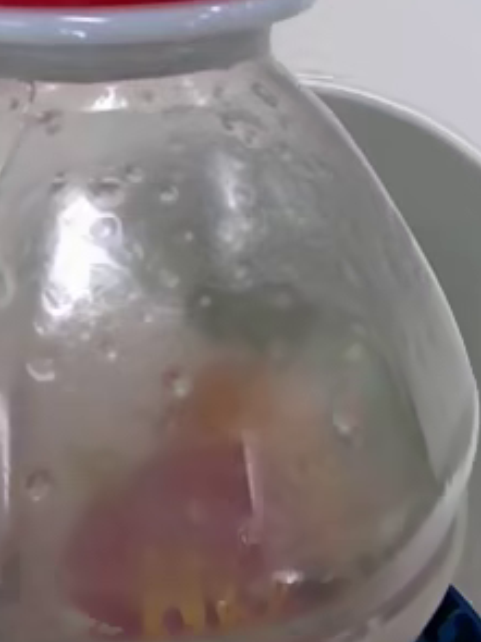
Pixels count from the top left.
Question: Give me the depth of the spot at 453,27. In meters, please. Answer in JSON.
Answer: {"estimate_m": 0.58}

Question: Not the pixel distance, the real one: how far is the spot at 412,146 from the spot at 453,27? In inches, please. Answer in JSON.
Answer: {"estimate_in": 12}

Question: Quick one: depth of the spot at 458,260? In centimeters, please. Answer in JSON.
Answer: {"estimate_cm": 34}

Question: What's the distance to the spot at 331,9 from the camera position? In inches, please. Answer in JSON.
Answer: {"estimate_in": 23}

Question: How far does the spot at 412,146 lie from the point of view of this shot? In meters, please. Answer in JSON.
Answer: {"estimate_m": 0.31}

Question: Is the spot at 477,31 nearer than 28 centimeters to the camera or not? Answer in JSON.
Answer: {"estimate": false}

